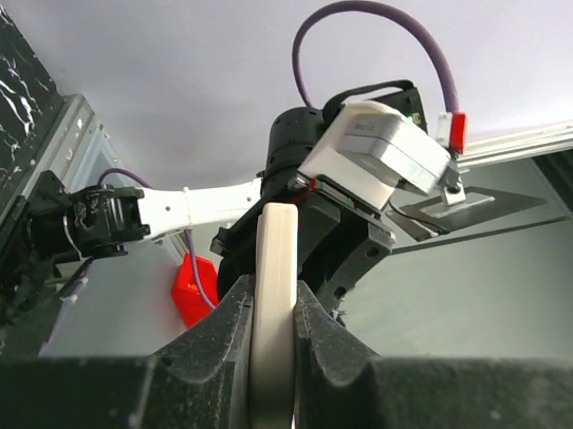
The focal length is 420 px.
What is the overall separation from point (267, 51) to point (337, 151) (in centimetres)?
49.0

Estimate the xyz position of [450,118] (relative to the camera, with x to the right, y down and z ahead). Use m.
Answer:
(0.080, -0.046, 0.203)

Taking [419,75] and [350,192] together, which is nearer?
[350,192]

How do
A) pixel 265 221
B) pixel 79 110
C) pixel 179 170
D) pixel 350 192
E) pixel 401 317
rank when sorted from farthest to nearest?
1. pixel 401 317
2. pixel 179 170
3. pixel 79 110
4. pixel 350 192
5. pixel 265 221

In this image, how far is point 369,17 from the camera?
0.633 meters

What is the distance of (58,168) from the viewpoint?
61.4 cm

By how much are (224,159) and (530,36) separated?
56.4cm

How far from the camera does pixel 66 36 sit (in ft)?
2.045

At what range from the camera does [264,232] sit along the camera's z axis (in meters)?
0.130

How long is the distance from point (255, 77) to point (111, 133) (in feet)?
0.962

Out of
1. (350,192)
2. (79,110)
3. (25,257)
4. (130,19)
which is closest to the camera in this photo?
(350,192)

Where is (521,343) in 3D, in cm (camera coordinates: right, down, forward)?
(150.9, 83.0, 262.7)

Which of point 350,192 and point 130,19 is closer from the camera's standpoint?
point 350,192

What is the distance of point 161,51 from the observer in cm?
65.2

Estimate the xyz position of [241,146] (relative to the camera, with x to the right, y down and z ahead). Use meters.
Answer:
(-0.088, -0.132, 0.813)

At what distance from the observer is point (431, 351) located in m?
2.674

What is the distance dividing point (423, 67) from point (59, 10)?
567mm

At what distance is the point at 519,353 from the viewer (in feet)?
8.509

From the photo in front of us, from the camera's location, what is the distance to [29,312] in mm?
491

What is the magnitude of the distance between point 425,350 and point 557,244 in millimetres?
1302

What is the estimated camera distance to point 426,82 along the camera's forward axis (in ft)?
2.394

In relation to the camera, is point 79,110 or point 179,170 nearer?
point 79,110

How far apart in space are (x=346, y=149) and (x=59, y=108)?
0.604m
